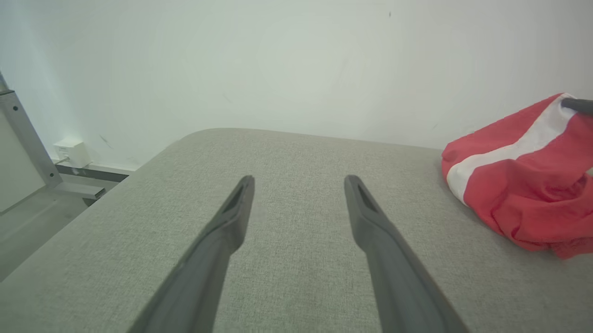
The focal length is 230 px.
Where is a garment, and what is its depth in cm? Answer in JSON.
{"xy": [517, 164], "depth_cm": 24.0}
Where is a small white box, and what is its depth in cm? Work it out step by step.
Pixel: (71, 148)
Endpoints: (66, 138), (78, 167)
Span in the image = √((78 - 66)² + (167 - 138)²) = 31 px
Physical span ≈ 11.0 cm
Distance = focal length · physical span / span in the image = 230 · 11.0 / 31 = 81.6 cm
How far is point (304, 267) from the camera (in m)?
0.21
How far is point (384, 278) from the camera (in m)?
0.07
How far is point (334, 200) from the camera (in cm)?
28.2
